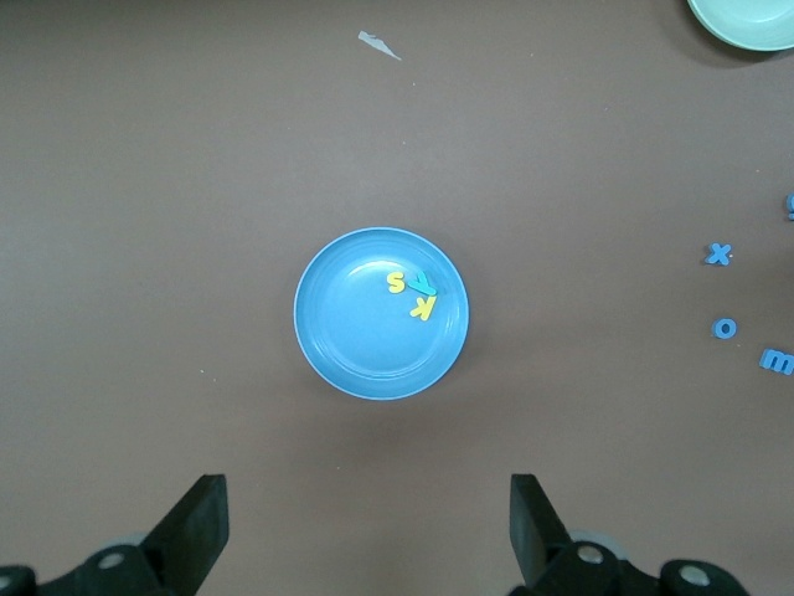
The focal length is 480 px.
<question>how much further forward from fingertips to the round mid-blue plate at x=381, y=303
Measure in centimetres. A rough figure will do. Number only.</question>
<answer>40</answer>
